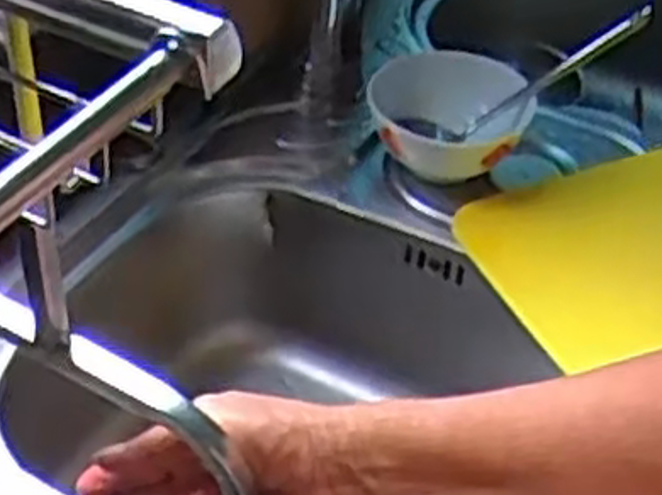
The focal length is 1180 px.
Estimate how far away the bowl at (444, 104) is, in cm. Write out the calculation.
Endpoints: (366, 104), (537, 104)
Actual size ≈ 12.3 cm
Apparent size = 537 - 366 = 171 px
Depth = focal length · actual size / apparent size = 1180 · 12.3 / 171 = 84.9 cm
